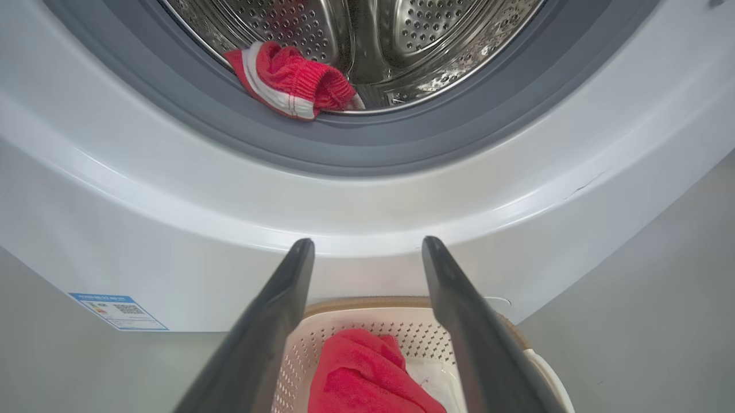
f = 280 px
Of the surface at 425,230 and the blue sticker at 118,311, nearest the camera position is the surface at 425,230.
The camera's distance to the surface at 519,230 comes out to 251 mm.
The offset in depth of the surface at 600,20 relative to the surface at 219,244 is -101 mm.
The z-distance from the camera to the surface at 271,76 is 208 mm.
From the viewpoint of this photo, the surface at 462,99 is 216 mm away.
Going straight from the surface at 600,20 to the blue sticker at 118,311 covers 541 mm.
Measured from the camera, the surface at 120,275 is 272 mm away.
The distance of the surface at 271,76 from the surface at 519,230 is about 246 mm.
